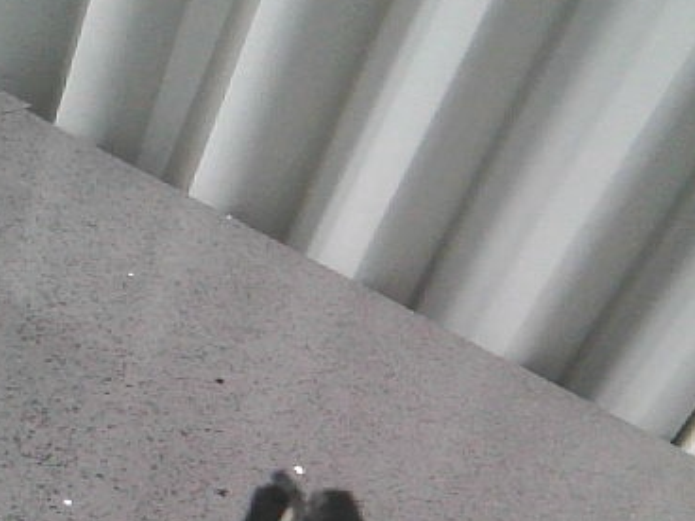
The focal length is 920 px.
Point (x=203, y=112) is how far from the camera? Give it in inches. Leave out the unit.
29.0

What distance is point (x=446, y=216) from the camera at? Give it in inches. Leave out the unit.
28.1

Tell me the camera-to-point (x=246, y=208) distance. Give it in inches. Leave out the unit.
28.9

